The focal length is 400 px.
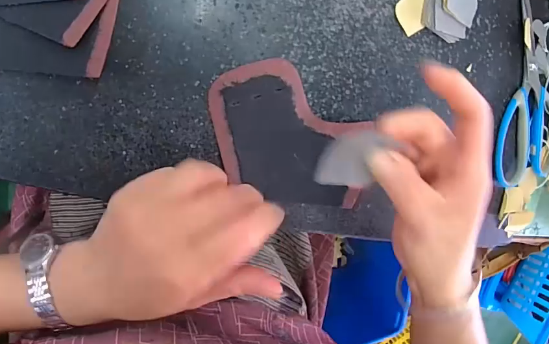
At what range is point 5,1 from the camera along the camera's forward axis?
0.182 m

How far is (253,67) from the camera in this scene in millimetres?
254

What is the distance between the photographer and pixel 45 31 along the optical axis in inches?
7.59

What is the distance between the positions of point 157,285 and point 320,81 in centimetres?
17.3

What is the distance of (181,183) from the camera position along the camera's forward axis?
0.195 metres

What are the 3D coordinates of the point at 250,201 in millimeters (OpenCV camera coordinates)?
(-12, 15, 205)

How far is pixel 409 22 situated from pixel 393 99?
0.199 ft

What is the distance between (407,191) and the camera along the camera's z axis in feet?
0.656

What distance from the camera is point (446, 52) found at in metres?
0.300

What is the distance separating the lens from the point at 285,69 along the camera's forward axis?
0.854ft

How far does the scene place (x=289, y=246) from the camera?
42.5cm

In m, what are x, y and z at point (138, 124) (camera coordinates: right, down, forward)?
(-0.087, -0.030, 0.246)

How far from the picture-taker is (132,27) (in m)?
0.225

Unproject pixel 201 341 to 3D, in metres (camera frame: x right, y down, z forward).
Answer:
(-0.040, 0.105, 0.229)
